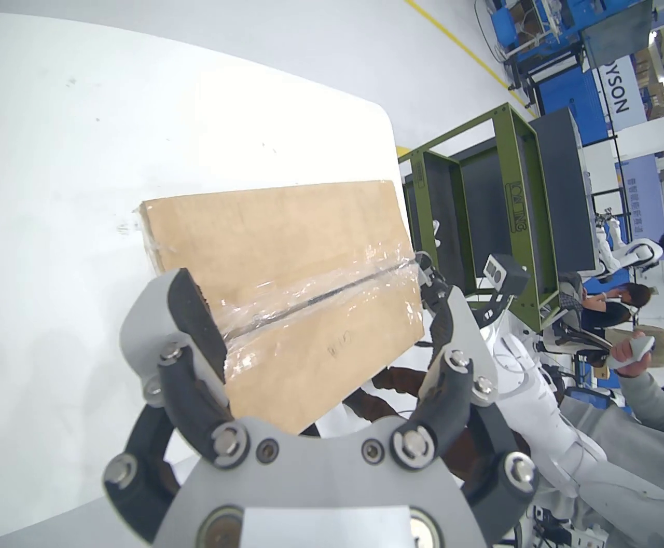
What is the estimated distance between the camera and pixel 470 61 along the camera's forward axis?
8.399 feet

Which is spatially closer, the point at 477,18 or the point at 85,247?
the point at 85,247

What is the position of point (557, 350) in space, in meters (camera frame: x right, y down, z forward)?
(2.453, 0.770, 2.430)

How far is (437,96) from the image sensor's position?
202.6cm

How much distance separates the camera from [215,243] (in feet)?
0.668

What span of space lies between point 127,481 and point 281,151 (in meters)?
0.469

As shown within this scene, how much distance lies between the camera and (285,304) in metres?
0.237

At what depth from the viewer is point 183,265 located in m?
0.190

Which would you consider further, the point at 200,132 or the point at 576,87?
the point at 576,87

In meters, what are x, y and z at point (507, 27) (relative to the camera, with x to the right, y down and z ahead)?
(2.680, -3.589, 3.159)

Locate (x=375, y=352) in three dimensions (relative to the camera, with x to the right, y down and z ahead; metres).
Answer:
(0.068, 0.096, 0.311)

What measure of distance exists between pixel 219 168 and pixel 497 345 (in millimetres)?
524

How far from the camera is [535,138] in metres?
0.906

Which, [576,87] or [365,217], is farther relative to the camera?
[576,87]

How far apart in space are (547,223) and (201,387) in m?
1.264

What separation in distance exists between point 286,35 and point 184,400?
5.574ft

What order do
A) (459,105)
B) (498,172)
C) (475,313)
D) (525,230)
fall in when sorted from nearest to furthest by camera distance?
(475,313) → (525,230) → (498,172) → (459,105)

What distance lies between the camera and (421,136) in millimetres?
1833

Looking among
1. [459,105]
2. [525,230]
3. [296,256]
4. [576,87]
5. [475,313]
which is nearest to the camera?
[296,256]

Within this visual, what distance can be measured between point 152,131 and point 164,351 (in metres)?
0.376

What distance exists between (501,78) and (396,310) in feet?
15.119

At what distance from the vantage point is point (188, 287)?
102mm

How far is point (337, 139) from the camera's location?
520mm
